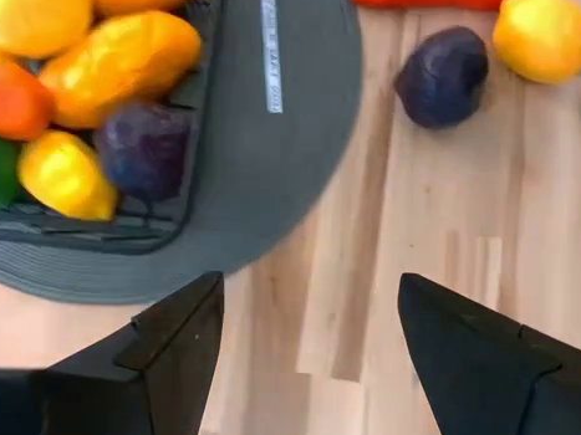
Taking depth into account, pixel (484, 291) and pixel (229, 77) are 0.24 m apart.
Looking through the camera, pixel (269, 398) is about 0.27 m away.
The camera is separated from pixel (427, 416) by 0.27 m.
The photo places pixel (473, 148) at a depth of 0.30 m.
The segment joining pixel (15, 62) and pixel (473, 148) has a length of 0.32 m.
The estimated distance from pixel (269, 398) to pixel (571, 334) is 0.21 m.
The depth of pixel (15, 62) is 0.25 m.
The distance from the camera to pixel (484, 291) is 0.28 m.
